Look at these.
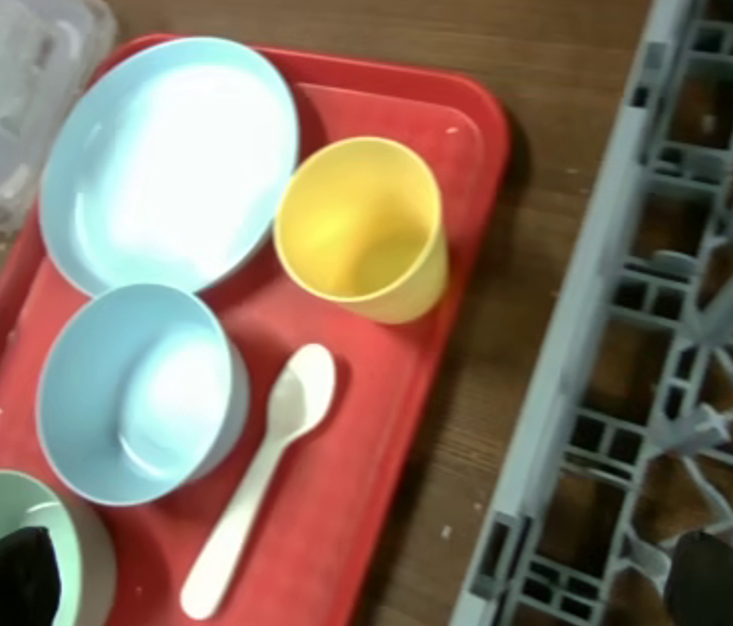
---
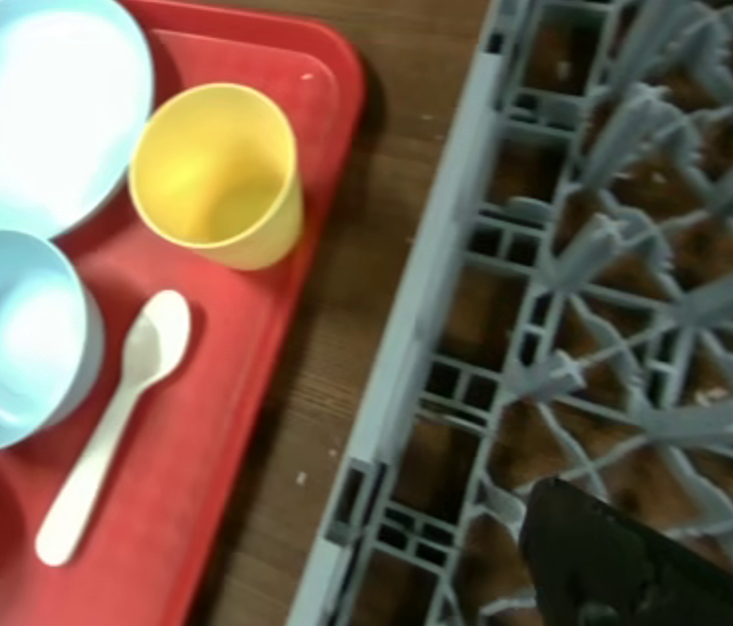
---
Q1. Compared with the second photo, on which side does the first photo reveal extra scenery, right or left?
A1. left

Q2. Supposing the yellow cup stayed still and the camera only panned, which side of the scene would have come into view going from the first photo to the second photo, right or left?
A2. right

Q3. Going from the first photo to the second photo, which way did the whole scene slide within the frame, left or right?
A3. left

